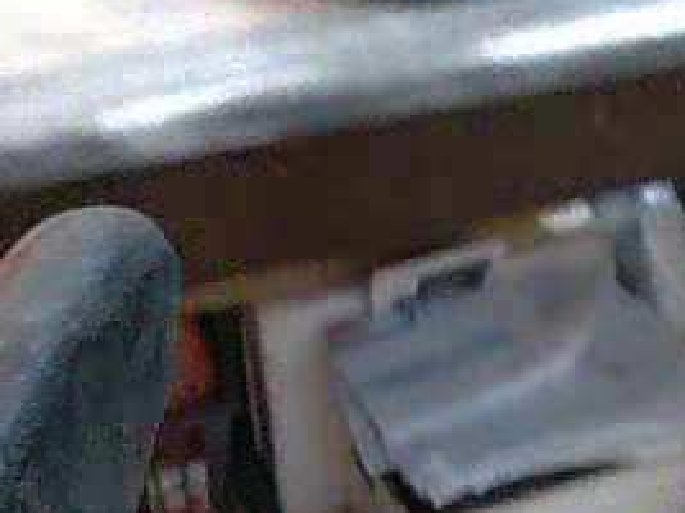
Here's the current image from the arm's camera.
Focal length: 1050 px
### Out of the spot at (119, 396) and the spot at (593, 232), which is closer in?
the spot at (119, 396)

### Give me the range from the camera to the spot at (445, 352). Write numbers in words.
thirty-seven inches

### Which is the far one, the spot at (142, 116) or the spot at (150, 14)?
the spot at (150, 14)

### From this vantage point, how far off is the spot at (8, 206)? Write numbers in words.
fourteen inches

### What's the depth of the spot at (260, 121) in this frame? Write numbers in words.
fourteen inches

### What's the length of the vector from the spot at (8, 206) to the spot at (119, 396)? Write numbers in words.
eleven inches

